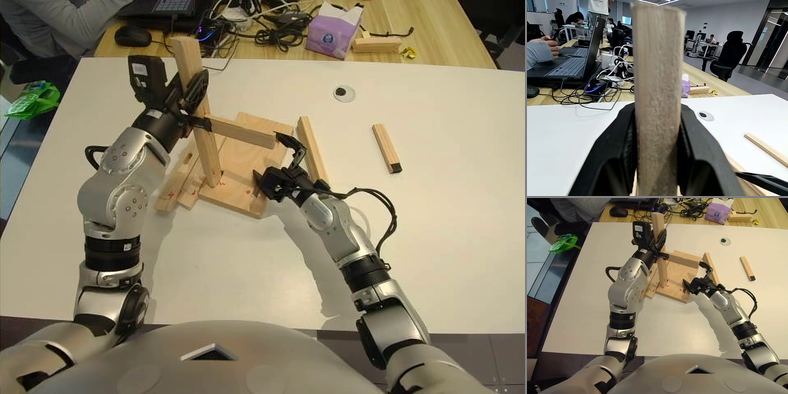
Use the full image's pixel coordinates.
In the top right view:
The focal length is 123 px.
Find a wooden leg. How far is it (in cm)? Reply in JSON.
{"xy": [657, 61], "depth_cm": 5.9}
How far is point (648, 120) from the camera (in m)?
0.062
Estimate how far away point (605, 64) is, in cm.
59.4
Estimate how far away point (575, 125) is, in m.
0.318
